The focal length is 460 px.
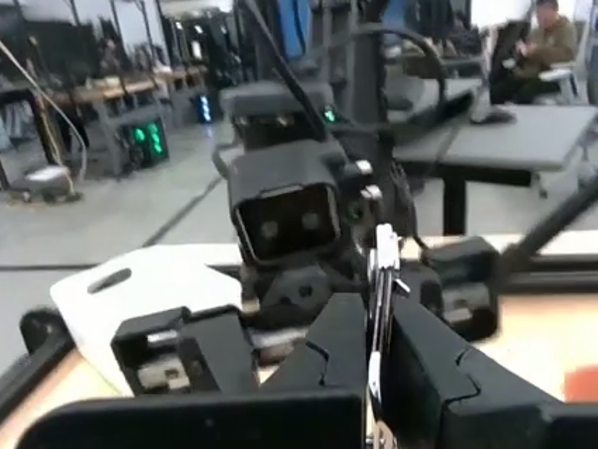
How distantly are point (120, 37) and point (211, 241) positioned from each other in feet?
10.565

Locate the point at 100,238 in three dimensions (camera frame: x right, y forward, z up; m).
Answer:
(-1.340, 3.190, -0.095)

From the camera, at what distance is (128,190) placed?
4.132 m

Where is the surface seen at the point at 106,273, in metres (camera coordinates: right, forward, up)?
(-0.232, 0.569, -0.060)

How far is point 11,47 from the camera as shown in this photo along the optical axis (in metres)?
3.892

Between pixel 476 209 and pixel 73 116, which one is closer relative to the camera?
pixel 476 209

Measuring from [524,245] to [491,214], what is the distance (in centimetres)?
230.3

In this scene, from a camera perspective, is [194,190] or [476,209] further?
[194,190]

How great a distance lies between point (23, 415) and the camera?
461mm

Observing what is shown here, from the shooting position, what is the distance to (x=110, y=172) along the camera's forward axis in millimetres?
4547

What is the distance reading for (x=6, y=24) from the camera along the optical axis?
12.627 feet

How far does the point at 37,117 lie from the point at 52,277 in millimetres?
2100

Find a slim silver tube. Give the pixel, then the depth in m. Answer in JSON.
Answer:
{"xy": [380, 335], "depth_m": 0.086}

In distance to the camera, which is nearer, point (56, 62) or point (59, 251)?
point (59, 251)

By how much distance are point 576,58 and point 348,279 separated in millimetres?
3913

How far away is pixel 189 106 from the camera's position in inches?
221.53

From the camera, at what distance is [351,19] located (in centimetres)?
35.0

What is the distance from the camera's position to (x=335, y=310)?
9.2 centimetres
